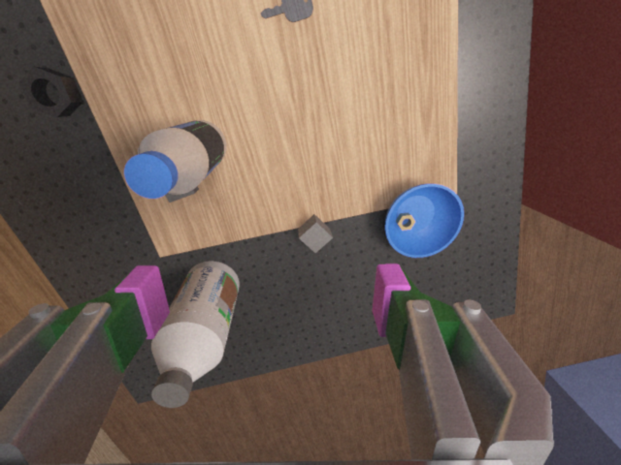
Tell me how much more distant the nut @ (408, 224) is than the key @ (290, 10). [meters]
0.095
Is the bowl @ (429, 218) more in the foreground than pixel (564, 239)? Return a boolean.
True
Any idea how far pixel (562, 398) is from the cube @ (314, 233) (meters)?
1.687
